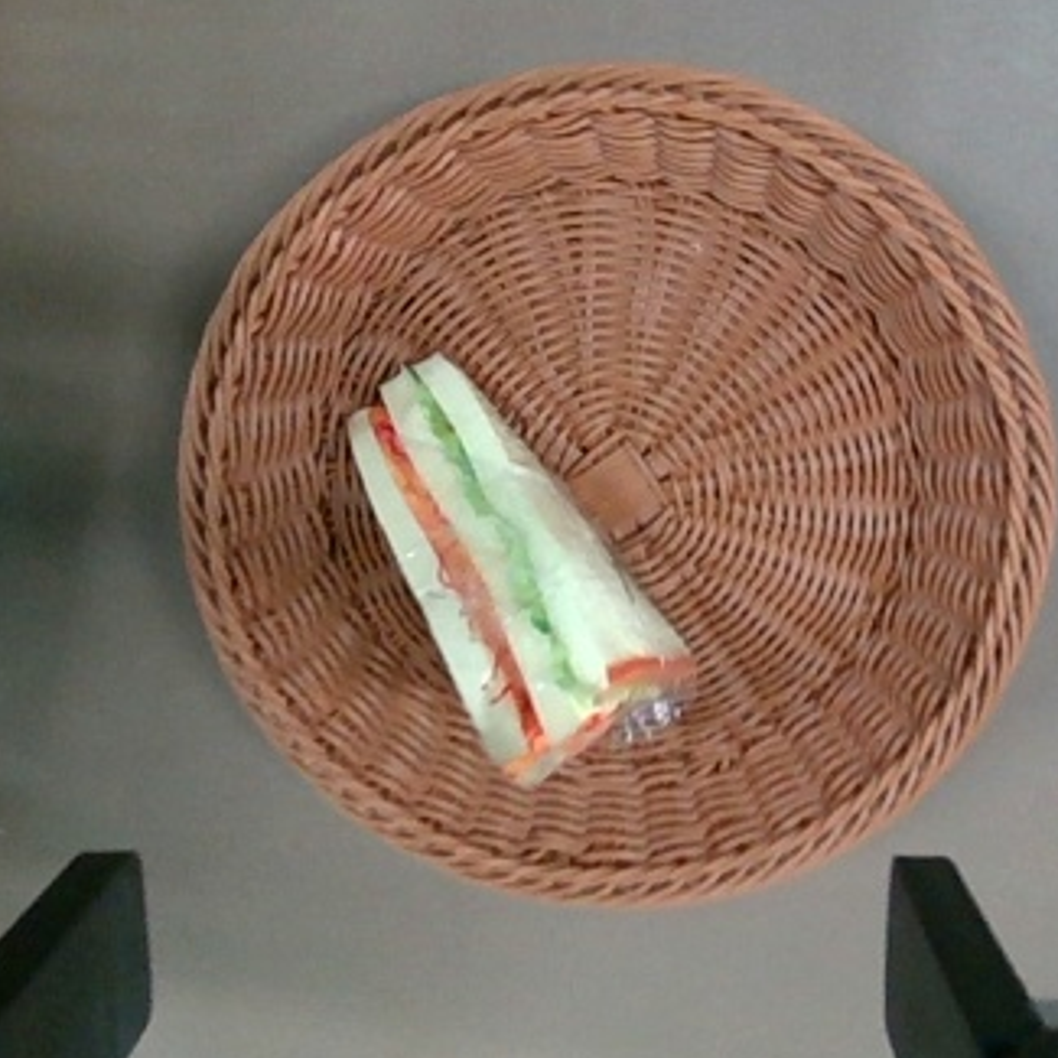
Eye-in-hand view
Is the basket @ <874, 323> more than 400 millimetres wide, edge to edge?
nope
